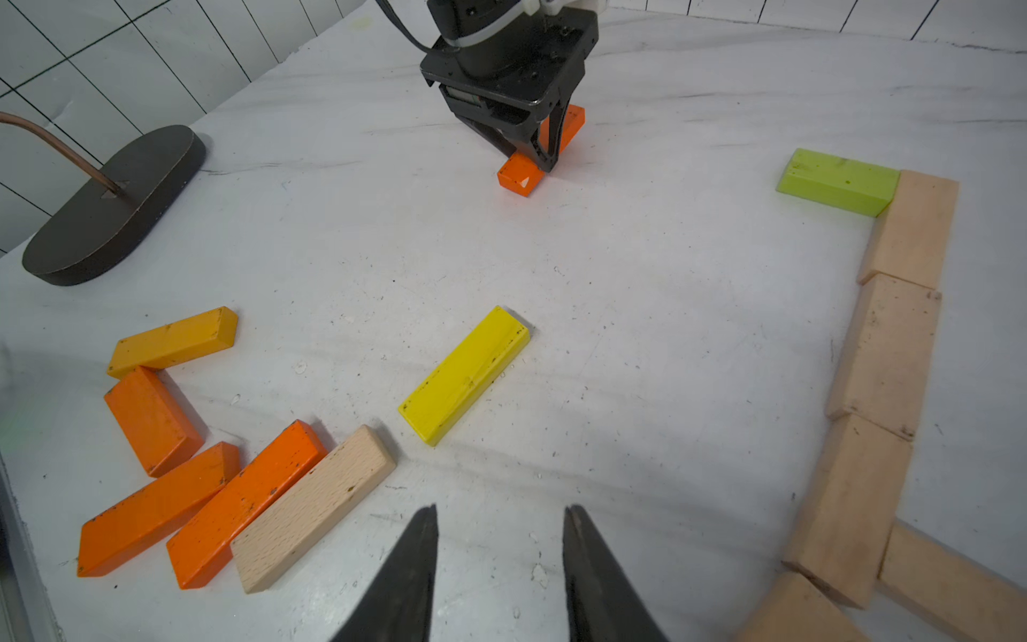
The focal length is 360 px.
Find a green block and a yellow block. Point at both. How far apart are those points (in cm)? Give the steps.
Green block: pixel (836, 181), depth: about 24.3 cm
Yellow block: pixel (464, 375), depth: about 22.1 cm
Offset in the image plane: about 27.6 cm
Depth offset = 24.3 - 22.1 = 2.2 cm
Distance = sqrt(offset in the image plane^2 + depth offset^2) = sqrt(27.6^2 + 2.2^2) = 27.7 cm
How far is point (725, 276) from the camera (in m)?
0.238
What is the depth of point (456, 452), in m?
0.213
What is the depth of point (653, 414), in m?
0.203
